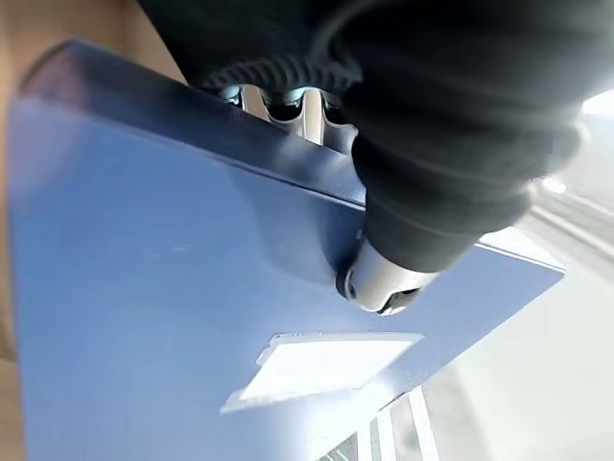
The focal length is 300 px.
<question>At what distance from the camera does the point at (x=22, y=367) appear (millimeters)?</question>
<answer>around 111 mm</answer>
<question>70 mm: is the point at (x=489, y=292) farther than that from the camera? Write 1 for yes and 0 for no.</question>
<answer>1</answer>
<question>What is the true 3D distance from the point at (x=22, y=367) to the point at (x=148, y=370) (millimeters)?</question>
<answer>around 45 mm</answer>
<question>Estimate how far the point at (x=58, y=252) lies from the point at (x=65, y=218) in the physical scene. Give it in millimeters.</question>
<answer>around 14 mm</answer>
<question>Find the distance between the point at (x=148, y=370) and the camera. Give it in millimeters.</question>
<answer>around 118 mm</answer>
<question>Relative to the point at (x=65, y=218), how far back does the point at (x=219, y=336) sit (millimeters)?</question>
<answer>around 36 mm</answer>
<question>Range to the point at (x=98, y=365) (millimeters)?</question>
<answer>around 111 mm</answer>
<question>In this photo, does the point at (x=58, y=252) lie less than 40 mm from the point the shot was taken from? Write 1 for yes and 0 for no.</question>
<answer>0</answer>
